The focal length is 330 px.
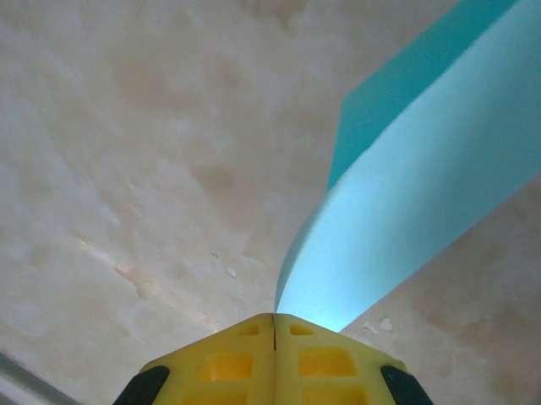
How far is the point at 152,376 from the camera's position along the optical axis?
6.1 centimetres

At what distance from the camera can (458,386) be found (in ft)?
0.674

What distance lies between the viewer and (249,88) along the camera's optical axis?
0.204 m

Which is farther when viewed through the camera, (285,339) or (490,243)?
(490,243)

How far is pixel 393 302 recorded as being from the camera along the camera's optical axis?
205 millimetres

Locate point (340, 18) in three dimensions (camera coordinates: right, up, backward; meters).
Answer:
(0.043, 0.115, -0.203)

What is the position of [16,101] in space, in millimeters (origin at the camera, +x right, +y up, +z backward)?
(-159, 65, -205)

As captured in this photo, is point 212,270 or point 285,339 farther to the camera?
point 212,270

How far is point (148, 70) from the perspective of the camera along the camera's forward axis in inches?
8.04

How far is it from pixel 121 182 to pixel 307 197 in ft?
0.379

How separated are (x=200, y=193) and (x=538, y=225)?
0.209 m

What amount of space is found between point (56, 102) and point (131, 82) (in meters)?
0.049

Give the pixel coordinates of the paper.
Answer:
(423, 186)

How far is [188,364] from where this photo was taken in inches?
2.56

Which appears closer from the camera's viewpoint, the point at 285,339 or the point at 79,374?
the point at 285,339

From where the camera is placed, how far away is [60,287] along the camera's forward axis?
0.677 ft

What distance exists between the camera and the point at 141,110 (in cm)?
20.5

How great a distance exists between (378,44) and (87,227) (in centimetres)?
21.3
